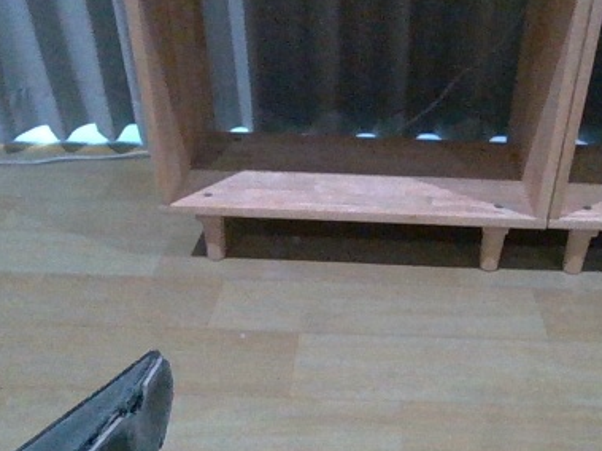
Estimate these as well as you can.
> Could you tell me how far apart the wood-look plank floor at [382, 383] and the spot at [134, 269] really are?
17.9in.
> For this photo, is the spot at [192, 442] or the spot at [289, 312] closer to the camera?
The spot at [192, 442].
> In this picture, how far from the camera is the wood-look plank floor at [382, 383]?
32.0in.
> the depth at the spot at [156, 404]?
3.8in.
> The spot at [18, 418] vs the spot at [134, 269], which is nearer the lens?
The spot at [18, 418].
